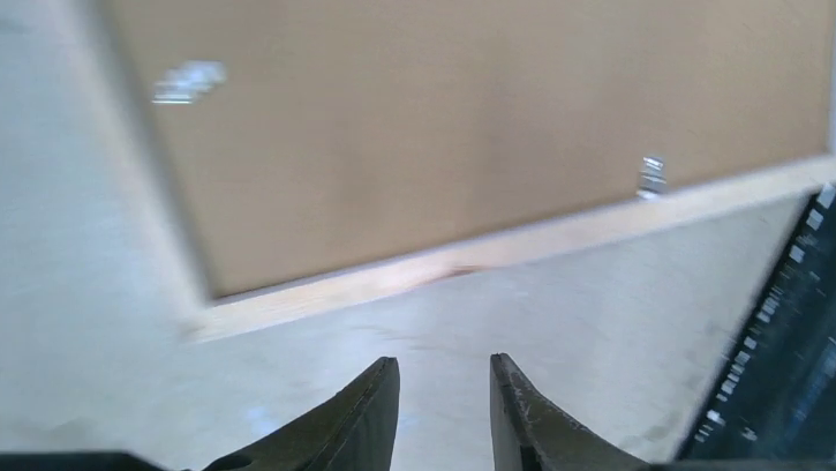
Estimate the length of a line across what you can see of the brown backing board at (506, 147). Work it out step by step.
Physical span ≈ 31.2 cm
Edge pixels: (162, 147), (826, 147)
Apparent span = 826 - 162 = 664 px
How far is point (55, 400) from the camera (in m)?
0.227
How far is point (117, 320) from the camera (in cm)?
22.0
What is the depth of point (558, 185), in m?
0.230
